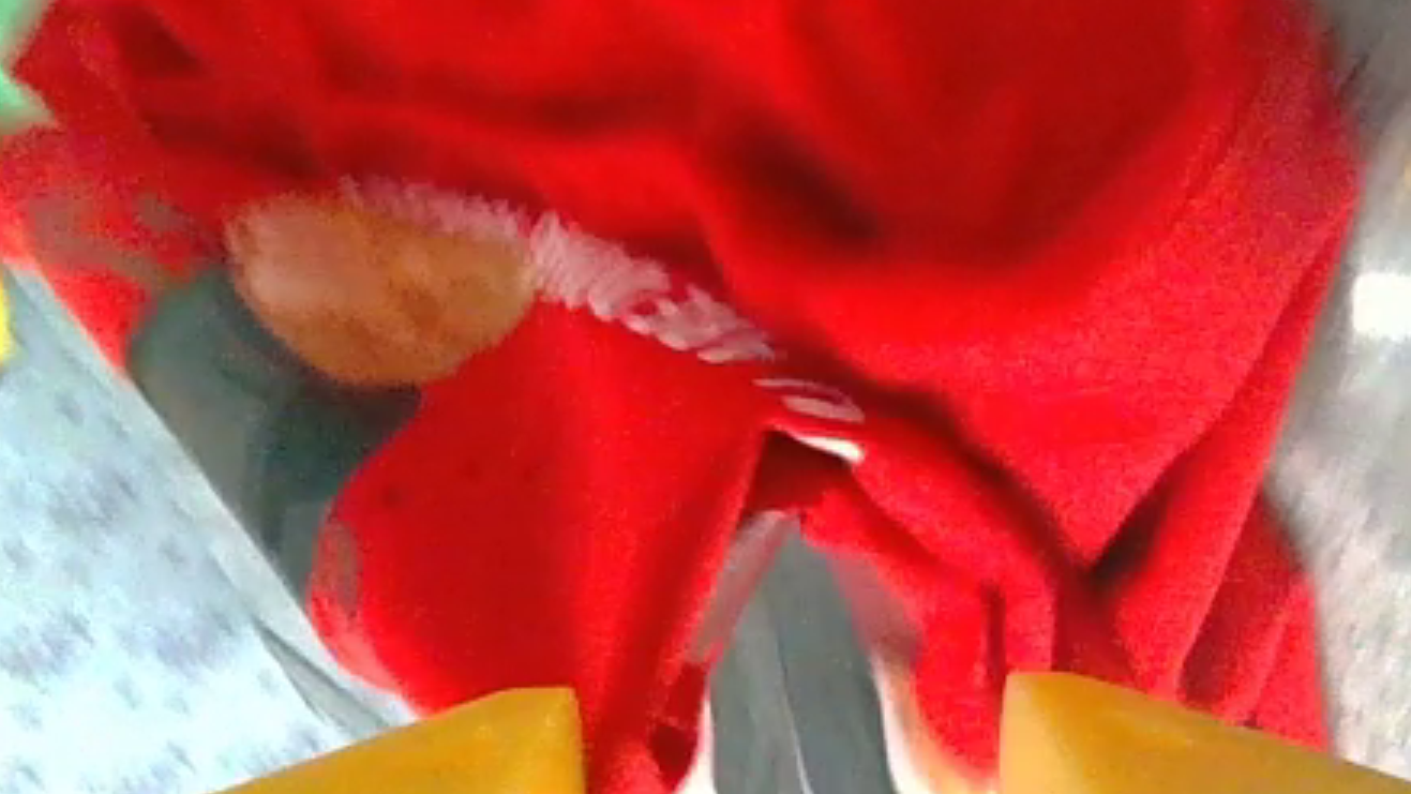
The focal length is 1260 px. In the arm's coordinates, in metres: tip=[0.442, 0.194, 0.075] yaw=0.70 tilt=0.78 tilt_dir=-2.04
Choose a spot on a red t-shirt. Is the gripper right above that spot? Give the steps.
Red t-shirt: pixel (808, 40)
Going straight down, the gripper lands at: (1056, 457)
Gap right in the image ≈ -0.034 m
Gap up in the image ≈ 0.028 m
Image right, in the arm's axes = (cos(yaw), sin(yaw)) = (cos(0.70), sin(0.70)) = (0.765, 0.644)
Image up, in the arm's axes = (-sin(yaw), cos(yaw)) = (-0.644, 0.765)
Move = gap right · image right + gap up · image up = -0.034 · (0.765, 0.644) + 0.028 · (-0.644, 0.765) = (-0.044, 0.000) m
Goal = tip + move = (0.442, 0.194) + (-0.044, 0.000) = (0.398, 0.194) m
Distance to move = √((-0.044)² + 0.000²) = 0.044 m
Lined up (within 0.02 m)? 0.044 ≥ 0.02, so no
